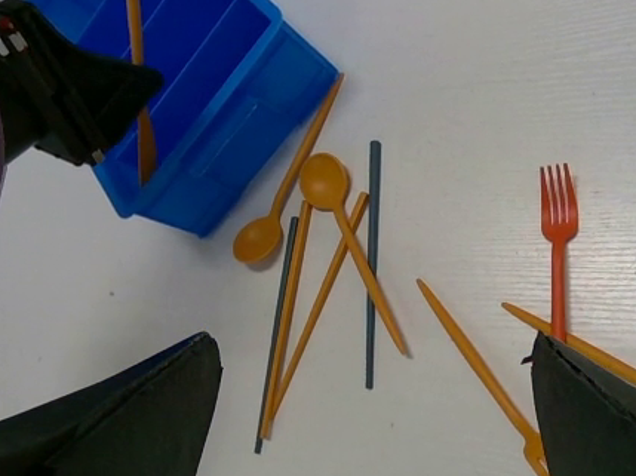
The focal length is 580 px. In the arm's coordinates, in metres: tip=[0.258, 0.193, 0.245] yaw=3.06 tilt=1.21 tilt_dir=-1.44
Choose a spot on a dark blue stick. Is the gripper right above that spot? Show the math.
Dark blue stick: pixel (291, 232)
Spot straight below the gripper: (575, 402)
Error right in the image ≈ -0.212 m
Error up in the image ≈ 0.139 m
Image right, in the arm's axes = (cos(yaw), sin(yaw)) = (cos(3.06), sin(3.06)) = (-0.997, 0.082)
Image up, in the arm's axes = (-sin(yaw), cos(yaw)) = (-0.082, -0.997)
Move = error right · image right + error up · image up = -0.212 · (-0.997, 0.082) + 0.139 · (-0.082, -0.997) = (0.200, -0.156) m
Target = tip + move = (0.258, 0.193) + (0.200, -0.156) = (0.458, 0.037) m
Length of the move = √(0.200² + (-0.156)²) = 0.254 m
Lined up (within 0.02 m)? 0.254 ≥ 0.02, so no
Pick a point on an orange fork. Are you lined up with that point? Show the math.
Orange fork: pixel (558, 197)
Spot straight below the gripper: (575, 402)
Error right in the image ≈ 0.000 m
Error up in the image ≈ 0.128 m
Image right, in the arm's axes = (cos(yaw), sin(yaw)) = (cos(3.06), sin(3.06)) = (-0.997, 0.082)
Image up, in the arm's axes = (-sin(yaw), cos(yaw)) = (-0.082, -0.997)
Move = error right · image right + error up · image up = 0.000 · (-0.997, 0.082) + 0.128 · (-0.082, -0.997) = (-0.010, -0.128) m
Target = tip + move = (0.258, 0.193) + (-0.010, -0.128) = (0.248, 0.065) m
Length of the move = √((-0.010)² + (-0.128)²) = 0.128 m
Lined up (within 0.02 m)? 0.128 ≥ 0.02, so no
